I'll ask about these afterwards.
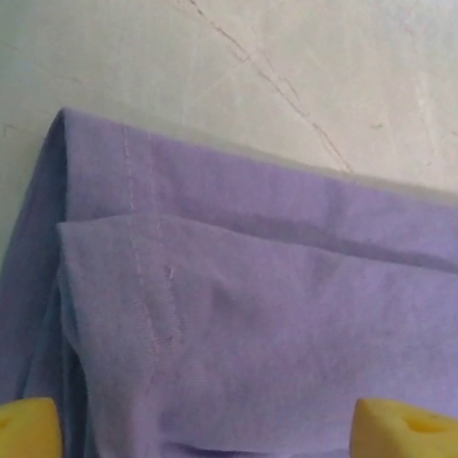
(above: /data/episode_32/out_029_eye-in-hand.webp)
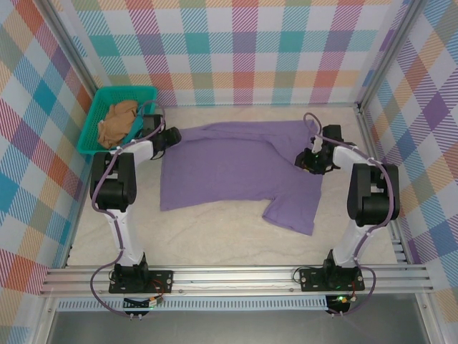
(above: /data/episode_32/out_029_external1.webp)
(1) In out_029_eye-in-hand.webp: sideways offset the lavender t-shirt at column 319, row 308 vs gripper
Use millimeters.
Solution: Right 29 mm.
